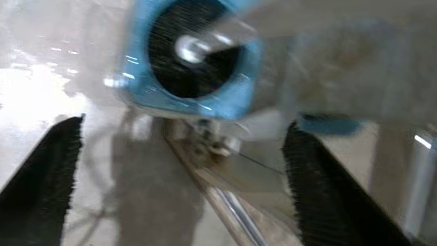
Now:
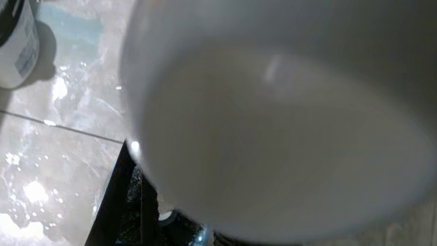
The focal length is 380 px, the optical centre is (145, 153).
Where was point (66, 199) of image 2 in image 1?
[80, 49]
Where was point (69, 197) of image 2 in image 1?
[83, 46]
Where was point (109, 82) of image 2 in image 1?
out of view
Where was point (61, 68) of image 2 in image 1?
out of view
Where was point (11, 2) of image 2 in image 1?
out of view
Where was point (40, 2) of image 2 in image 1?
out of view
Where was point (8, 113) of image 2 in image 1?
out of view
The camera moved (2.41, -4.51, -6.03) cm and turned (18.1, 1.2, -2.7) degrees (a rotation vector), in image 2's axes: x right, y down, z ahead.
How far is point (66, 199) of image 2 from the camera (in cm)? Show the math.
Match in image 1: (80, 49)
Lens distortion: small
Without the rotation = (80, 49) rotated by (-18.1, -1.2, 2.7) degrees = (76, 168)
Shift in y = 168 − 199 = -31 px
Pixels from centre = 168 − 153 = 15 px
Depth = (focal length × move down − pixels from centre × move ahead) ÷ shift = (380 × (-4.51) − 15 × (-6.03)) ÷ (-31) = (-1713.8 − (-90.45)) ÷ (-31) = -1623.35 ÷ (-31) = 52.4 cm
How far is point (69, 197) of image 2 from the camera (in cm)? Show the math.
Match in image 1: (83, 46)
Lens distortion: small
Without the rotation = (83, 46) rotated by (-18.1, -1.2, 2.7) degrees = (79, 166)
Shift in y = 166 − 197 = -31 px
Pixels from centre = 166 − 153 = 13 px
Depth = (focal length × move down − pixels from centre × move ahead) ÷ shift = (380 × (-4.51) − 13 × (-6.03)) ÷ (-31) = (-1713.8 − (-78.39)) ÷ (-31) = -1635.41 ÷ (-31) = 52.8 cm
